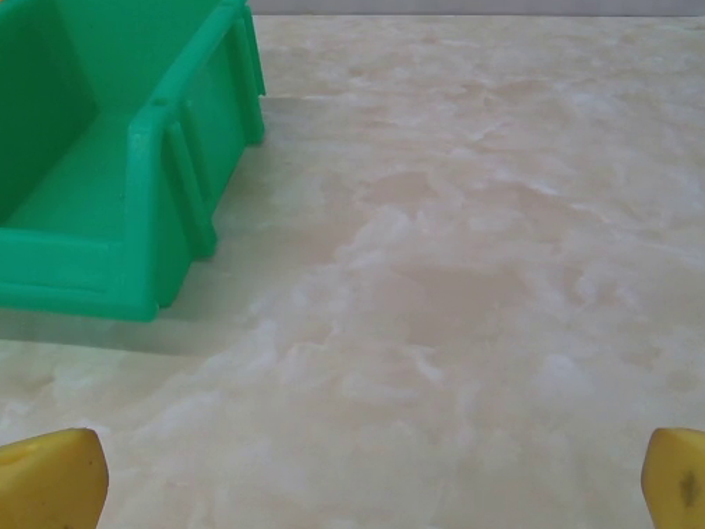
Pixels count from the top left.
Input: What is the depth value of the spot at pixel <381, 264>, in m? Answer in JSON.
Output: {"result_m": 0.24}
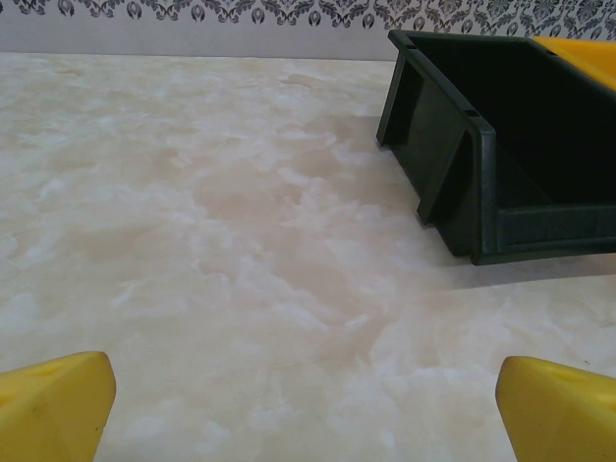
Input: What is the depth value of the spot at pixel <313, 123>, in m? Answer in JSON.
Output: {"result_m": 0.33}
